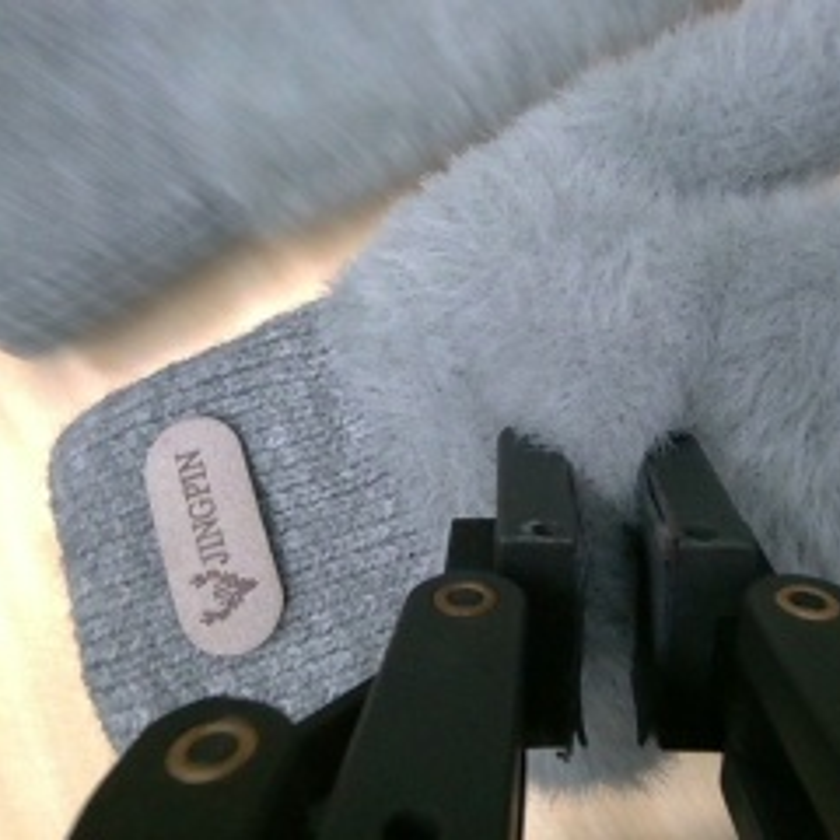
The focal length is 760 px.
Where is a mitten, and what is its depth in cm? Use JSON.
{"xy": [131, 131], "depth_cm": 15.0}
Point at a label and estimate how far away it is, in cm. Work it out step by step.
Location: (197, 477)
Edges: (179, 425), (244, 654)
Span in the image = sqrt((244 - 179)**2 + (654 - 425)**2) = 238 px
True span ~ 3.2 cm
Depth = focal length * true span / span in the image = 760 * 3.2 / 238 = 10.2 cm
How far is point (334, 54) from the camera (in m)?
0.148
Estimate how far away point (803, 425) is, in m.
0.097
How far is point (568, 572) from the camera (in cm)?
7.5
